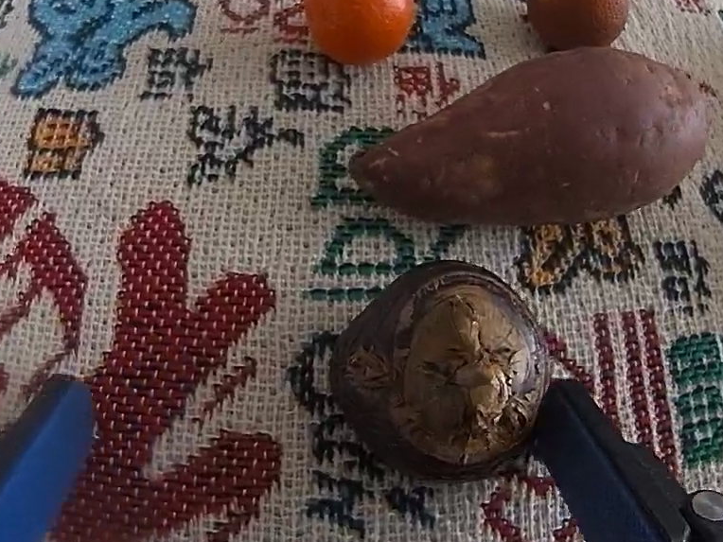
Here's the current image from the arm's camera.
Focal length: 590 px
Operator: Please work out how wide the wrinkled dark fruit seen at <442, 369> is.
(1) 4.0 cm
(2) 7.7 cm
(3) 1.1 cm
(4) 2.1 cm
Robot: 1
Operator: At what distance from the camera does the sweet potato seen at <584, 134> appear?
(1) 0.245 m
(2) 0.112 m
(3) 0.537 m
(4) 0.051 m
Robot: 2
